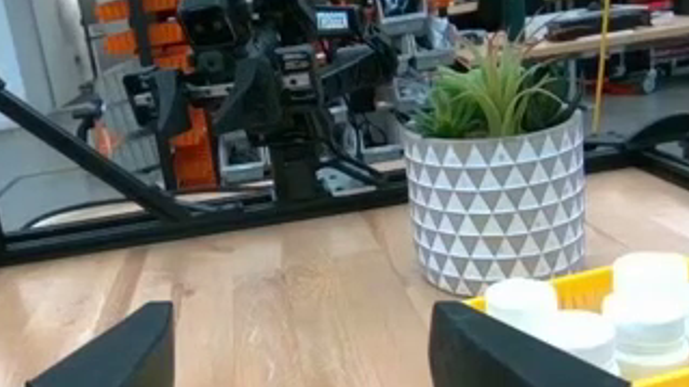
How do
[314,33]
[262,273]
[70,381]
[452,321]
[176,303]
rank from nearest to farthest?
[70,381]
[452,321]
[176,303]
[262,273]
[314,33]

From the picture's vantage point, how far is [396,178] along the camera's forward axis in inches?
32.51

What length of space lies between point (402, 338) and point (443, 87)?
0.640 ft

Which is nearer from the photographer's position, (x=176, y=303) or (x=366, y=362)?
(x=366, y=362)

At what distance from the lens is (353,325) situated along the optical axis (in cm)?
53.2

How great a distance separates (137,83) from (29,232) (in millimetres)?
271

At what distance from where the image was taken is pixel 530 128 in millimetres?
540

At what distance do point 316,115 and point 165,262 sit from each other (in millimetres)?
219

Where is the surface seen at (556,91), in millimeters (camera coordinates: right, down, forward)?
(153, -75, 545)

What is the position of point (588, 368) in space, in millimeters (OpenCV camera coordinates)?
(27, 20, 84)

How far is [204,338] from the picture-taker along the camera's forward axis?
532 mm

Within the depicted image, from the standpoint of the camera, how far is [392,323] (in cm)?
52.6

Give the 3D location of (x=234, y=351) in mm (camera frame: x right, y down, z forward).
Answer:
(-82, 117, 509)

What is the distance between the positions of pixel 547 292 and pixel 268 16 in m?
0.442

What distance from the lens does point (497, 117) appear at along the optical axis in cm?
52.7

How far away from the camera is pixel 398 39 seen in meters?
2.209

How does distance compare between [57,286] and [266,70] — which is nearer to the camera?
[266,70]

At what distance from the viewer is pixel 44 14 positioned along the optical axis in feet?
15.646

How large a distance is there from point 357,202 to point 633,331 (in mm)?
454

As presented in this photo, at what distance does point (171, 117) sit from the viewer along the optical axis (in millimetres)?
603

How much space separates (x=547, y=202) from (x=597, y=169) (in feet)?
1.071

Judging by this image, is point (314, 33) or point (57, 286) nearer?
point (57, 286)

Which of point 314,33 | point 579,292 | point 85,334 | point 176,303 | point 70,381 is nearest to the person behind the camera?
point 70,381
